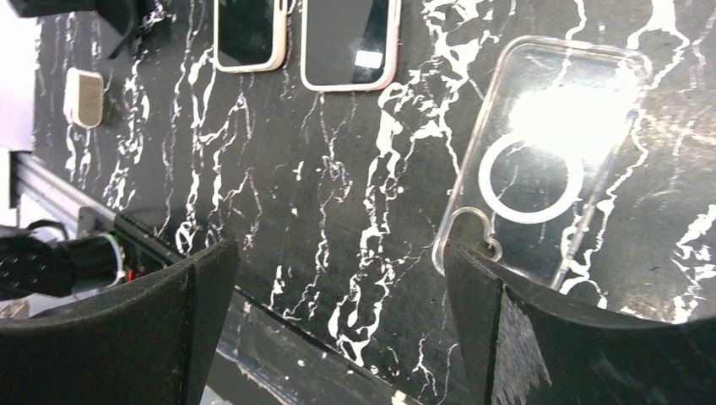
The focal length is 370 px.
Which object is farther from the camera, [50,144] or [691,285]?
[50,144]

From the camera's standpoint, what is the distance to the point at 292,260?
316 mm

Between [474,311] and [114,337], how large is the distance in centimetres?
9.3

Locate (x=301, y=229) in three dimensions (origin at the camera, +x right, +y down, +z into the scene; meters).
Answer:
(-0.048, 0.019, 0.308)

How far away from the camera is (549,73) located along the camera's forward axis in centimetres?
20.8

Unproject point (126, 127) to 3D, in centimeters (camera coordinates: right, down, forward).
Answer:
(-27.2, -9.2, 42.4)

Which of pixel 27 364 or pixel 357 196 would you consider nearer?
pixel 27 364

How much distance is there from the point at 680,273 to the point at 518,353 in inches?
6.55

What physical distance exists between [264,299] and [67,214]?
386 mm

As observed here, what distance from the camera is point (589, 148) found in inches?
7.93

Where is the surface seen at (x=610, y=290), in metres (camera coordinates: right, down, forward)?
(0.141, 0.047, 0.203)

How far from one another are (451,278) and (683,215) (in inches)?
5.51

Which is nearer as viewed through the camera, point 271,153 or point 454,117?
point 454,117

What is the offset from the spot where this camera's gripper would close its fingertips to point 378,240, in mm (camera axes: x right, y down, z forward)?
(23, 8, 123)

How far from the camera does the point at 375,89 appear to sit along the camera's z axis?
0.841 ft

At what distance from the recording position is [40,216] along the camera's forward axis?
0.565 metres

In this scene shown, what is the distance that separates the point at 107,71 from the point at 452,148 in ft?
1.408

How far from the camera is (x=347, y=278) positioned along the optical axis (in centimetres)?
28.9

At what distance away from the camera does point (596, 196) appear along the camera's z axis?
202mm

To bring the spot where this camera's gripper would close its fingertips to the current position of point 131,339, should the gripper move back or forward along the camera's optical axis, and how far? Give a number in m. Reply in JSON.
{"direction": "back", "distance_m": 0.070}

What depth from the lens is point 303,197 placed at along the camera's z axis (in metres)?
0.304

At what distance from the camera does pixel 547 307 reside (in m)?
0.079

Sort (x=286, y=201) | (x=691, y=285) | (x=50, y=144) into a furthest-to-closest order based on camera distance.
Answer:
(x=50, y=144) → (x=286, y=201) → (x=691, y=285)

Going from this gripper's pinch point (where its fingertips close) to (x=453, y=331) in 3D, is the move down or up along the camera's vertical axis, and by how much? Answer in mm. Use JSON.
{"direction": "down", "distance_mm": 68}

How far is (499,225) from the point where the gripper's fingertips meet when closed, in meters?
0.125

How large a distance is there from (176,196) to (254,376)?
0.203 metres

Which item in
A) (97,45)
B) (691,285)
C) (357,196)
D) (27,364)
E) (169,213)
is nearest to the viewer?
(27,364)
